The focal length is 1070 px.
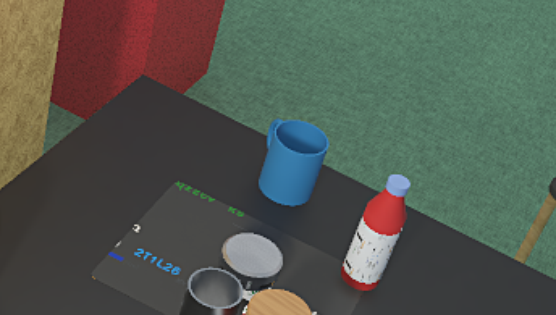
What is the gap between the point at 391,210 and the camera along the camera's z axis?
4.644 feet

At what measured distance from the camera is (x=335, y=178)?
1.68 metres

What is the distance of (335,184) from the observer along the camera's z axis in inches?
65.75

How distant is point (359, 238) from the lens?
145.7 cm
